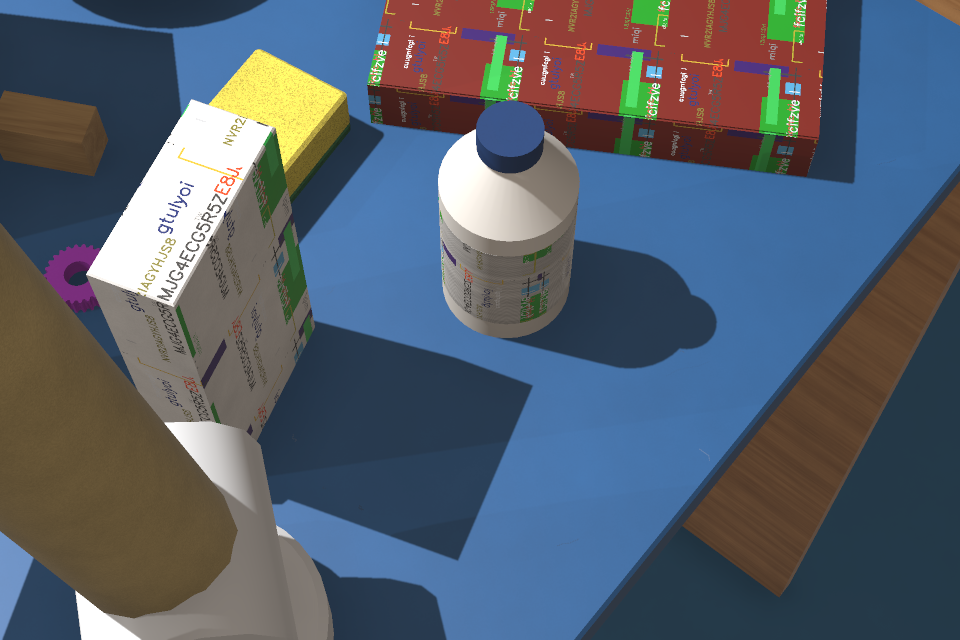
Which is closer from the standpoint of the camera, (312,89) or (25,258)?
(25,258)

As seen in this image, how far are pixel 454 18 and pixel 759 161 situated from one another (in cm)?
18.0

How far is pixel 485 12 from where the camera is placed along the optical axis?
84.0 centimetres

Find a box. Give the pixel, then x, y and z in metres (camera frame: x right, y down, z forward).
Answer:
(208, 275), at (-0.108, -0.018, 0.619)

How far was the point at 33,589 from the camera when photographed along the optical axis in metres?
0.72

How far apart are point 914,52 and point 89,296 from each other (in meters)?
0.47

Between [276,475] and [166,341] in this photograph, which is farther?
[276,475]

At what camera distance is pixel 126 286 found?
599mm

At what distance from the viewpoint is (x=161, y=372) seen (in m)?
0.66

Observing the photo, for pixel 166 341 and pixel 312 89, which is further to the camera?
pixel 312 89

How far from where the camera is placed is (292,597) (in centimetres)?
68.5

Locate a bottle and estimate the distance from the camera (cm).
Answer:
[507, 223], 69.9 cm

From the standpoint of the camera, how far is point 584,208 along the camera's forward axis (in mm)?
822

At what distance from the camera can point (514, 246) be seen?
2.319 ft

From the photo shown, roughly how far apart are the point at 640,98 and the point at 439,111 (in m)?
0.11

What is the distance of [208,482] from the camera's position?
1.885 ft

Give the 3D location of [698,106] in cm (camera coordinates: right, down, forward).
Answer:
(11.4, -11.1, 81.1)

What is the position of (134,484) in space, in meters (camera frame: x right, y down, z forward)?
(-0.110, 0.052, 0.495)

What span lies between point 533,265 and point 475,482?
0.359 ft
